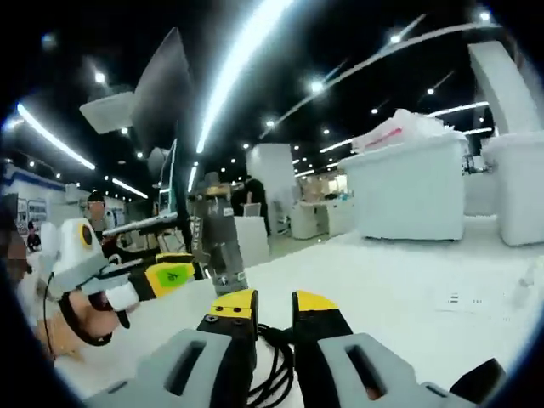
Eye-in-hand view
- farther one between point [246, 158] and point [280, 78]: point [246, 158]
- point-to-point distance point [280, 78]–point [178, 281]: 10.9 feet
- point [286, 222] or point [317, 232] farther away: point [286, 222]
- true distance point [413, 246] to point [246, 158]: 18.1 feet
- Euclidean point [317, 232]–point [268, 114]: 9.4 feet
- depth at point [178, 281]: 0.5 feet
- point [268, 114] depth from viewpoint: 12.2 feet
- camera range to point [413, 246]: 1.3 feet
